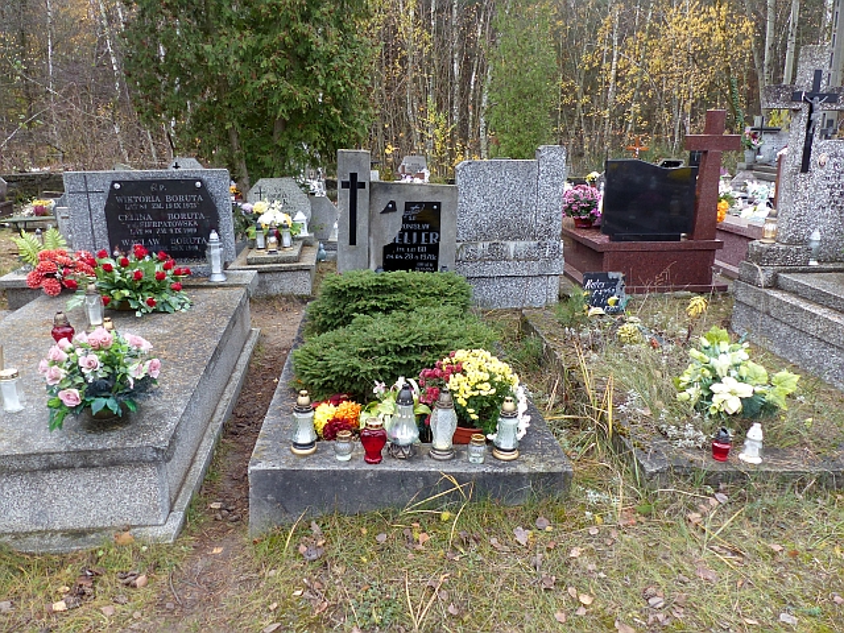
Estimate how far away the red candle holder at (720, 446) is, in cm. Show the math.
Endpoints: (722, 427), (720, 462)
Real size ~ 13.0 cm
Size in pixels = sqrt((722 - 720)**2 + (462 - 427)**2) = 35 px
Focal length ~ 630 px
Depth = focal length * real size / size in pixels = 630 * 13.0 / 35 = 234.0 cm
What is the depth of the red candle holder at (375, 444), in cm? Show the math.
Endpoints: (373, 417), (373, 464)
Real size ~ 17.1 cm
Size in pixels = 464 - 417 = 47 px
Depth = focal length * real size / size in pixels = 630 * 17.1 / 47 = 229.2 cm
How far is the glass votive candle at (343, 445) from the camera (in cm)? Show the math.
Endpoints: (344, 429), (344, 461)
Real size ~ 11.4 cm
Size in pixels = 461 - 429 = 32 px
Depth = focal length * real size / size in pixels = 630 * 11.4 / 32 = 224.4 cm
